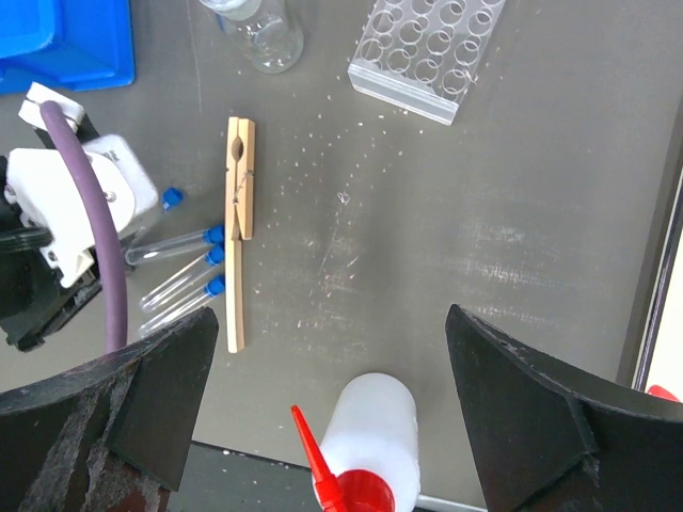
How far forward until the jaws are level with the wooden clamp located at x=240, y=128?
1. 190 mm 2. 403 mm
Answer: 1
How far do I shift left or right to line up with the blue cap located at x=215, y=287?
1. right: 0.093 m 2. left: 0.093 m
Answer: 2
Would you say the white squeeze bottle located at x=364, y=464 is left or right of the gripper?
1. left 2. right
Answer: 2
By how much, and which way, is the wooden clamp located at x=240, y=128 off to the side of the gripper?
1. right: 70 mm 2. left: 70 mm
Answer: 2
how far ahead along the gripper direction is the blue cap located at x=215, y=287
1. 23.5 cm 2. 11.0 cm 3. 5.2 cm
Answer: 2
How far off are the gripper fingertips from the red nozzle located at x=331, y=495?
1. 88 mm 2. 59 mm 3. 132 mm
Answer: 1
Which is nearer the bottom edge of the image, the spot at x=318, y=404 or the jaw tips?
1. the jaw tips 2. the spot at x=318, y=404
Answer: 2
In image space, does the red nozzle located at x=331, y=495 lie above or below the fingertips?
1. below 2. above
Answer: 1
